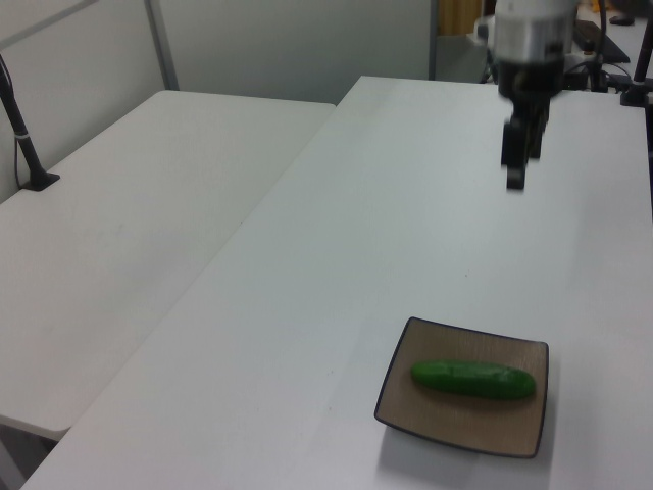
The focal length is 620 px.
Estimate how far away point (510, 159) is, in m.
0.769
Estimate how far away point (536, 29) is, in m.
0.685
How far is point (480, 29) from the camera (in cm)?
78.0
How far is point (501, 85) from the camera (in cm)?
75.8
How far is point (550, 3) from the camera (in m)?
0.671
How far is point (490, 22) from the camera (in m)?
0.745
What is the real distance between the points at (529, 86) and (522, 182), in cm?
12.2
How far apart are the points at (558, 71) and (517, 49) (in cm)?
6.2
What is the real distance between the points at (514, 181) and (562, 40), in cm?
17.5
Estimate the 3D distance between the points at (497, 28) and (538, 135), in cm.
18.4
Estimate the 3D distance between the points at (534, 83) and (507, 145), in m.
0.077
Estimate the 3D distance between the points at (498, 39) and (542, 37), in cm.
5.3
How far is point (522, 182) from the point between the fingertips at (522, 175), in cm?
5.3
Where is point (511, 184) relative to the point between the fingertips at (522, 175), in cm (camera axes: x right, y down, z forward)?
-2.9, 1.7, -4.7
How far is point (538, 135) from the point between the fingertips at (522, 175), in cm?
6.0
